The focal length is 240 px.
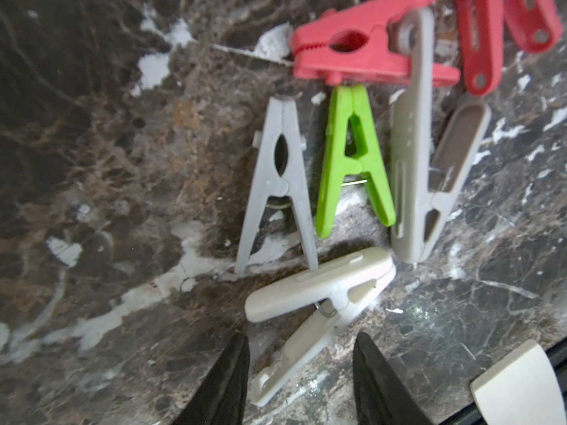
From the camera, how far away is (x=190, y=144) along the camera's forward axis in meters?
0.08

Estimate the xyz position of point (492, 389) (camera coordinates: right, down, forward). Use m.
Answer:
(0.123, 0.097, 0.131)

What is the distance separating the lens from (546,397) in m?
0.14

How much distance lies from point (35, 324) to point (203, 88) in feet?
0.32

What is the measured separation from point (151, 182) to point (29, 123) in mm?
34

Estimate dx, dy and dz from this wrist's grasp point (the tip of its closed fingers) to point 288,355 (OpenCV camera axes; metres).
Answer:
(-0.005, 0.007, 0.007)

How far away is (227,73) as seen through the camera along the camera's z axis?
0.08 metres

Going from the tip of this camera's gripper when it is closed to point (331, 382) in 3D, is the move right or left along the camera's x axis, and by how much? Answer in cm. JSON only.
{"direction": "right", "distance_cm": 1.8}

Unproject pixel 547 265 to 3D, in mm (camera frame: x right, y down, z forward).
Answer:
(141, 26, 117)

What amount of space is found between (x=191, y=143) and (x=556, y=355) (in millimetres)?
231

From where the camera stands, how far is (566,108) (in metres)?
0.10

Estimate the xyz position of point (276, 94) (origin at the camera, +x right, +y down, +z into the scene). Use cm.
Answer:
(-0.2, -3.7, 8.0)

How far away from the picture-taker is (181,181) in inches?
3.29

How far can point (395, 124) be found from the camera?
8.1 cm

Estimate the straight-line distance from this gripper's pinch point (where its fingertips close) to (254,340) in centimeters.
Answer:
2.1

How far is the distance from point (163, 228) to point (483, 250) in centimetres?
14.1

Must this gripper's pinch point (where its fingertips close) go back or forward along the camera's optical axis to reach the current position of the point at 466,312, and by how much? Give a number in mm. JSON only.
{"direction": "forward", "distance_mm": 23}

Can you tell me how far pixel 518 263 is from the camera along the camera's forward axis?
0.373 feet

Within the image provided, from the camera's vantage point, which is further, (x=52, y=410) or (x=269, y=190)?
(x=52, y=410)

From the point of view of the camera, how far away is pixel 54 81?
0.237 ft

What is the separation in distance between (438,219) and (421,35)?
0.187 ft

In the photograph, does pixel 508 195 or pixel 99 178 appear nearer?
pixel 99 178

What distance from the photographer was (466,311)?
0.12m

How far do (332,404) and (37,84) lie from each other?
0.546 ft

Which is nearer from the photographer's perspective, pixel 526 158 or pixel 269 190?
pixel 269 190
